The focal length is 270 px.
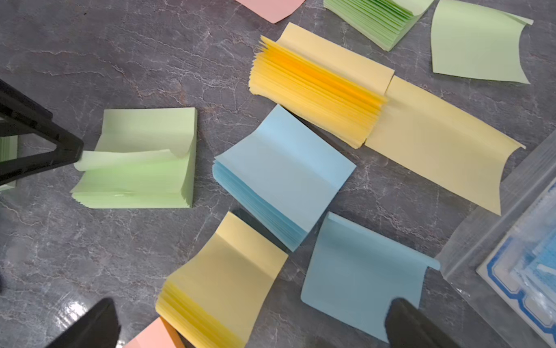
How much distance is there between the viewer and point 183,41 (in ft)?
0.858

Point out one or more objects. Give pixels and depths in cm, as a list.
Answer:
- packet [529,182]: 23.4 cm

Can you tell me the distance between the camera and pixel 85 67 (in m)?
0.247

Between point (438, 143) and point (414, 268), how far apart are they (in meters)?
0.096

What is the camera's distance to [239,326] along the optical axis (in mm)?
151

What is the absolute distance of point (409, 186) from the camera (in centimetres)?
23.2

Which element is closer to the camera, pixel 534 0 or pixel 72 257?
pixel 72 257

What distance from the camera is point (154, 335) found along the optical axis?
18.0 centimetres

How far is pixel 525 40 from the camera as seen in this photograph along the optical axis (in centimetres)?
28.3

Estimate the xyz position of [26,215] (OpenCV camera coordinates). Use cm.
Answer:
(-20.5, 3.1, 20.6)

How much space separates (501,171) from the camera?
0.775 ft

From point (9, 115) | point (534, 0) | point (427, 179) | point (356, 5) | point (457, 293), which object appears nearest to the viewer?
point (9, 115)

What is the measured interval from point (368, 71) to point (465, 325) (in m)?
0.194

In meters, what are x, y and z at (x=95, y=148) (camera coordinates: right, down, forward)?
(-0.156, -0.021, 0.219)

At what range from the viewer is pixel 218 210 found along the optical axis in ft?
0.714

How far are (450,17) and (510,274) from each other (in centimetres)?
21.4

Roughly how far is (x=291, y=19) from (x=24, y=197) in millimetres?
287

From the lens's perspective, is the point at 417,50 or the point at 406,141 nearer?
the point at 406,141
